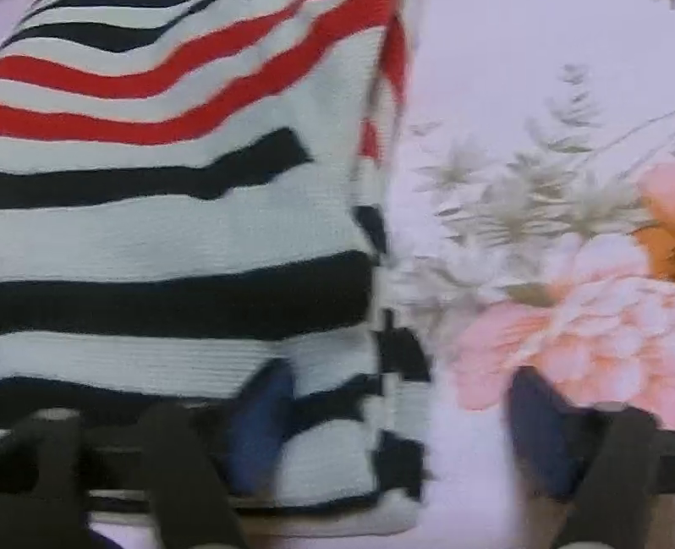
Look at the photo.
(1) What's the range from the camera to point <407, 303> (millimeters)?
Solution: It's 166 mm away.
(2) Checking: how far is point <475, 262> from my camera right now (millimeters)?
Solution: Close to 167 mm.
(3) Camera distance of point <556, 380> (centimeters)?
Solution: The depth is 14.2 cm.
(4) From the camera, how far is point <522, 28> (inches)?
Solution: About 8.7 in from the camera.
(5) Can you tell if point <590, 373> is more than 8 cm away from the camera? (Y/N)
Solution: Y
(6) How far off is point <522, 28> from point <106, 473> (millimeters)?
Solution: Roughly 212 mm.
